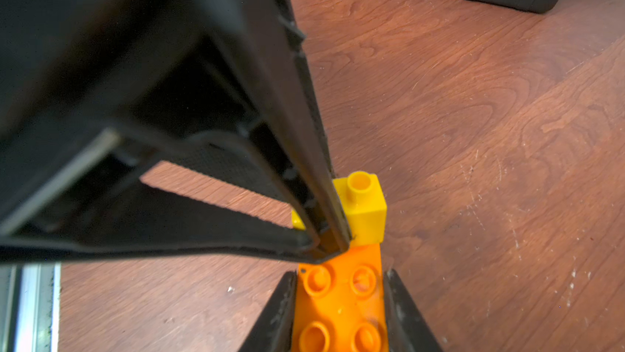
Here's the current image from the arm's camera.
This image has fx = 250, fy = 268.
Measured from the fingertips, the orange block at (340, 338) is 0.7 inches away.
